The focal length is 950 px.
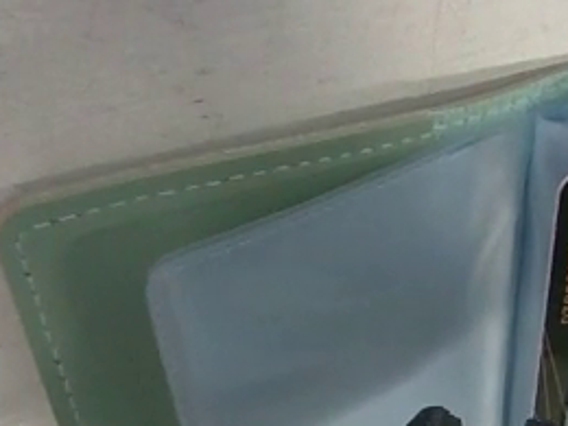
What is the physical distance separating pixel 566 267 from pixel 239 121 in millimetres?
56

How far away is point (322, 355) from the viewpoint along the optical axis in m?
0.148

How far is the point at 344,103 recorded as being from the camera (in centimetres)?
13.7

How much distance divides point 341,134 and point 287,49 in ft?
0.044

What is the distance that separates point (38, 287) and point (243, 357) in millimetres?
30

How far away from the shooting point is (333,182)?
13.6cm

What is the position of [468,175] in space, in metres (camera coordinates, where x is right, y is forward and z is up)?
(0.028, 0.142, 0.006)

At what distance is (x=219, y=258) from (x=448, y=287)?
0.038 m

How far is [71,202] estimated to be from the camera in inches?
5.00

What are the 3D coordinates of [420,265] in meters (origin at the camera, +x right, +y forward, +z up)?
(0.021, 0.147, -0.008)

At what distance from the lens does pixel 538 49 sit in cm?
14.3

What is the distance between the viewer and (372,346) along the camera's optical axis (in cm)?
15.0

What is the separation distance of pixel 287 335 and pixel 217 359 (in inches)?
0.42

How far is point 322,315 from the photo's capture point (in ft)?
0.473

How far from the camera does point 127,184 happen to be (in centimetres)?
12.9

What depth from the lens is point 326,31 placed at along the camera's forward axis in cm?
13.0

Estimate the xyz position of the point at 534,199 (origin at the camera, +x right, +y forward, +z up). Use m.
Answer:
(0.039, 0.146, 0.002)

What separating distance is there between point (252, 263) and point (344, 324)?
0.019m
